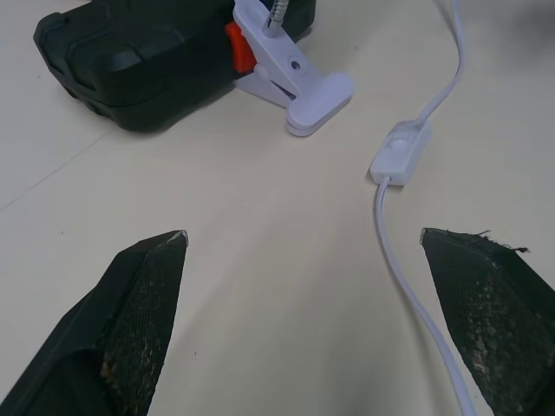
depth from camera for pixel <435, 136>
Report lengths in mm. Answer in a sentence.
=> Relative to the camera, pixel <435, 136> sits at a depth of 253 mm.
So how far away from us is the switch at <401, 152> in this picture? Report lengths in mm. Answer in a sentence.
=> From the lens, the switch at <401, 152> is about 220 mm away.
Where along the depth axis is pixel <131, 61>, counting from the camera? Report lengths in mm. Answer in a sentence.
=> The distance between the lens and pixel <131, 61> is 237 mm.
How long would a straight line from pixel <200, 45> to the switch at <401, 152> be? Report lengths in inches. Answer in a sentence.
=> The Euclidean distance from pixel <200, 45> to the switch at <401, 152> measures 6.6 in.
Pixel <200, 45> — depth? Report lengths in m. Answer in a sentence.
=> Along the camera's viewing axis, pixel <200, 45> is 0.260 m out.
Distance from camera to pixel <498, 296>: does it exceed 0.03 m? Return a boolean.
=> true
